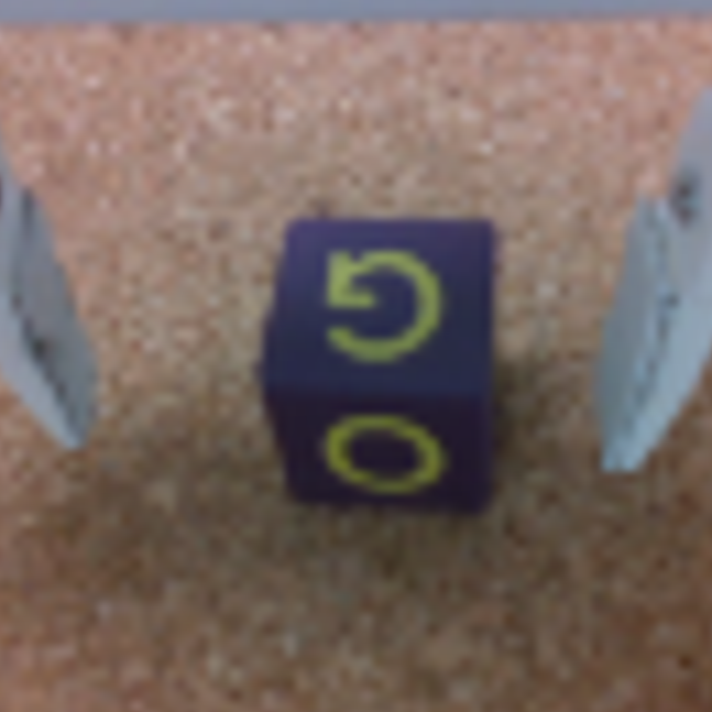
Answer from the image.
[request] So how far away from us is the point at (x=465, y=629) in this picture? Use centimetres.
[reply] 18 centimetres
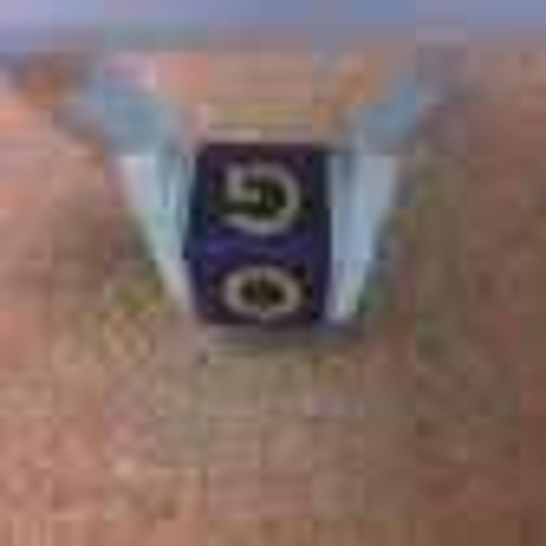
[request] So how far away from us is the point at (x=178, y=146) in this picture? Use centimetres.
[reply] 26 centimetres
